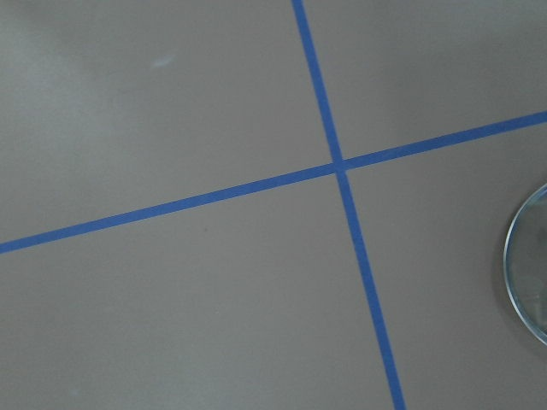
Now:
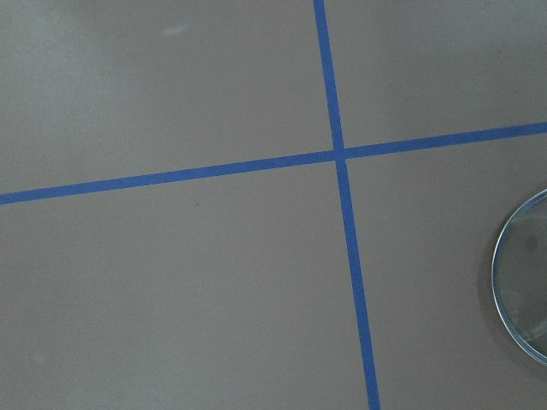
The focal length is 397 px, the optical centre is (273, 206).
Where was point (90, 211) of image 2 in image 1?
[103, 247]
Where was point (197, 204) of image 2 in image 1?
[205, 230]
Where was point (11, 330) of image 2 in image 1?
[43, 367]
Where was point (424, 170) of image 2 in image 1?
[425, 173]
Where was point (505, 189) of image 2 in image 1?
[510, 183]
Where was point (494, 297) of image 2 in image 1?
[508, 290]
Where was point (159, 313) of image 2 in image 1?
[180, 338]
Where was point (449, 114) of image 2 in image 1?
[445, 113]
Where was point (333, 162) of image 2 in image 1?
[334, 175]
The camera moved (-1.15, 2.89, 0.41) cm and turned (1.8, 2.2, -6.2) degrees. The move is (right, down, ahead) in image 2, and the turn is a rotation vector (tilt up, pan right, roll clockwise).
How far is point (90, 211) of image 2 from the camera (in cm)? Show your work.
Same point in image 1: (103, 247)
Lens distortion: small
Without the rotation = (103, 247) rotated by (-1.8, -2.2, 6.2) degrees = (80, 241)
Disparity in y = 241 - 211 = 30 px
Pixels from centre = 241 - 206 = 35 px
Depth = (focal length * move down - pixels from centre * move ahead) / disparity = (397 * 2.89 - 35 * 0.41) / 30 = (1147.33 - 14.35) / 30 = 1132.98 / 30 = 37.8 cm
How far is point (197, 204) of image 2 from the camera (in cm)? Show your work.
Same point in image 1: (205, 230)
Lens distortion: small
Without the rotation = (205, 230) rotated by (-1.8, -2.2, 6.2) degrees = (186, 234)
Disparity in y = 234 - 204 = 30 px
Pixels from centre = 234 - 206 = 28 px
Depth = (focal length * move down - pixels from centre * move ahead) / disparity = (397 * 2.89 - 28 * 0.41) / 30 = (1147.33 - 11.48) / 30 = 1135.85 / 30 = 37.9 cm
